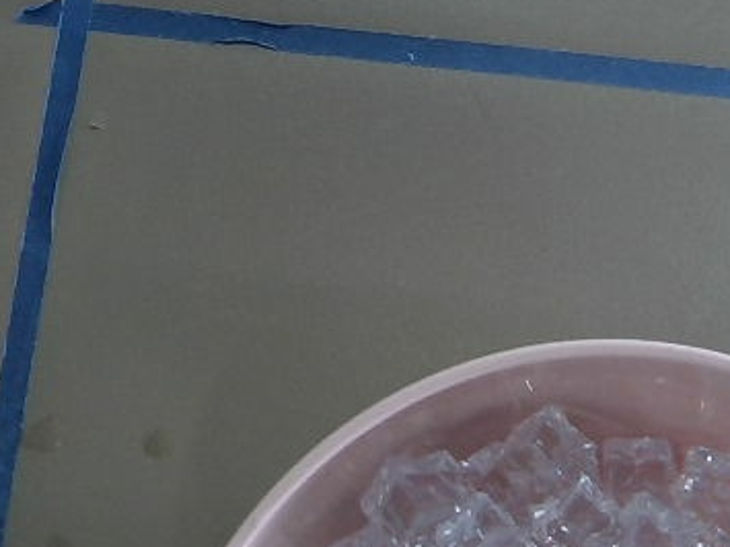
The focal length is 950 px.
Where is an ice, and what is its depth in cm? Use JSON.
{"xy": [636, 463], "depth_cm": 26.6}
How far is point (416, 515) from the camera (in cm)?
26.2
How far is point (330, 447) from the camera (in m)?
0.208
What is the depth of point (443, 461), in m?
0.264
